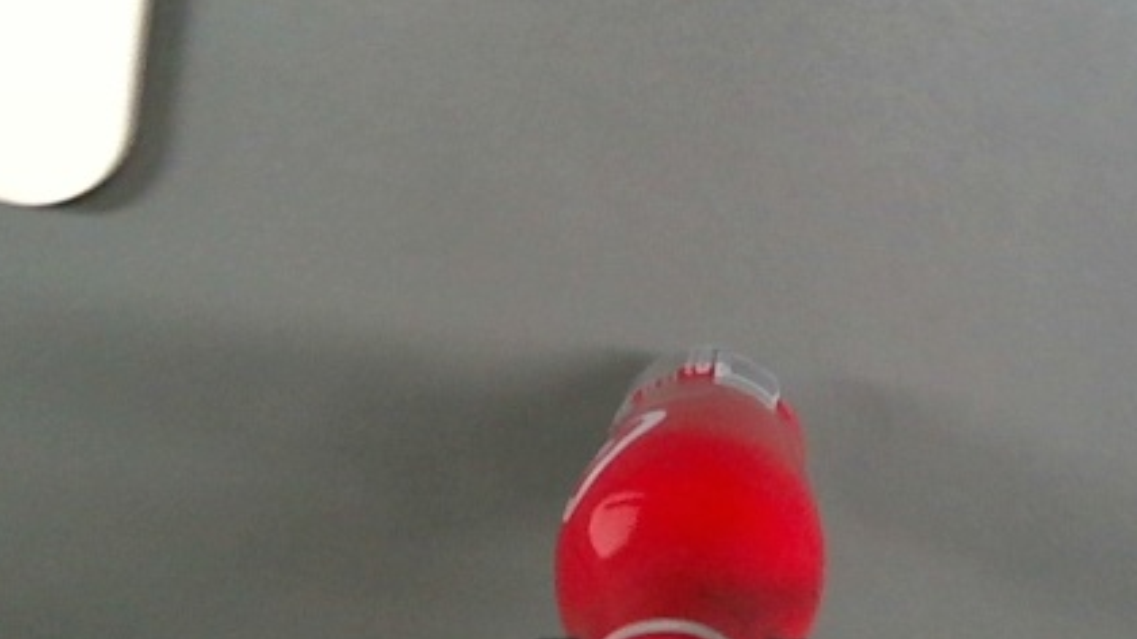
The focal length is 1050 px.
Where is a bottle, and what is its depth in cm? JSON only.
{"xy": [691, 556], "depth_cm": 16.1}
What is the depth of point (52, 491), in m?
0.387
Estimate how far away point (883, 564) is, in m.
0.393
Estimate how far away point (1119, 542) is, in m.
0.393
